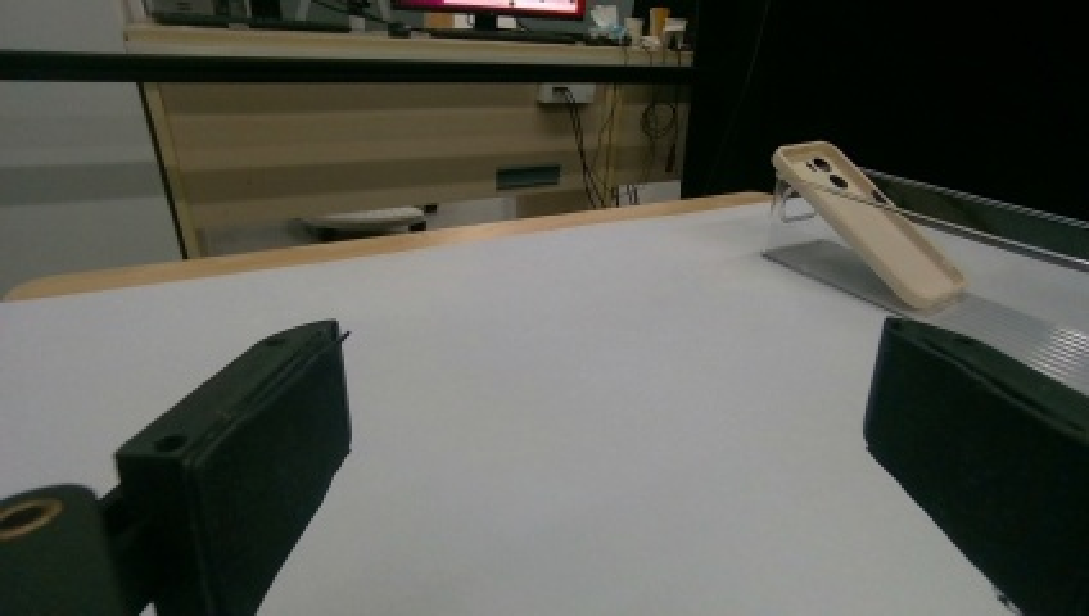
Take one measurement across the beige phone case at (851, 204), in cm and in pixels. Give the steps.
Real size ≈ 17.3 cm
Endpoints: (792, 145), (948, 302)
Apparent size = √((948 - 792)² + (302 - 145)²) = 221 px
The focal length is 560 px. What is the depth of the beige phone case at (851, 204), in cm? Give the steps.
Depth = focal length × real size / apparent size = 560 × 17.3 / 221 = 43.8 cm
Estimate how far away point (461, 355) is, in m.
0.320
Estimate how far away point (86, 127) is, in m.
1.103
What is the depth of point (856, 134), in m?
1.220
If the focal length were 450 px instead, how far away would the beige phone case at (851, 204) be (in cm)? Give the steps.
Depth = focal length × real size / apparent size = 450 × 17.3 / 221 = 35.2 cm
